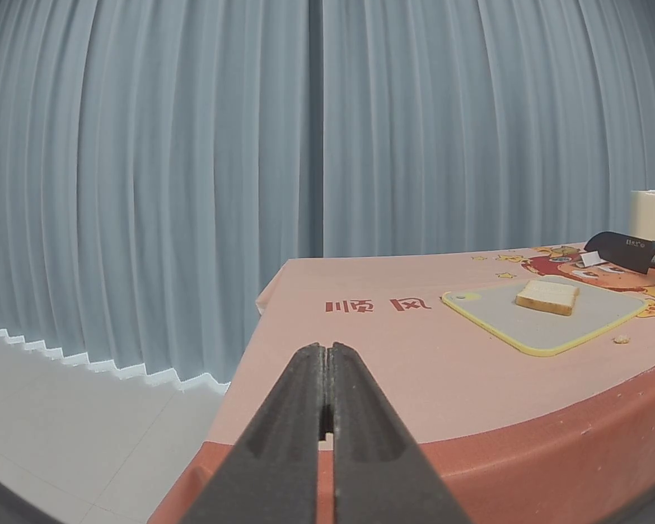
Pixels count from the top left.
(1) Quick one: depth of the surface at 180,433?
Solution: 102.3 cm.
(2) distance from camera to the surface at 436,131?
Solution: 112.7 cm.
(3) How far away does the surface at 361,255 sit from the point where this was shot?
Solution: 122.4 cm.
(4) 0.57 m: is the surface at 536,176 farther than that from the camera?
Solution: Yep.
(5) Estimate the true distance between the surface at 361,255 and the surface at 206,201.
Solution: 69.5 cm.
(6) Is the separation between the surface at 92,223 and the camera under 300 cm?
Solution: Yep.
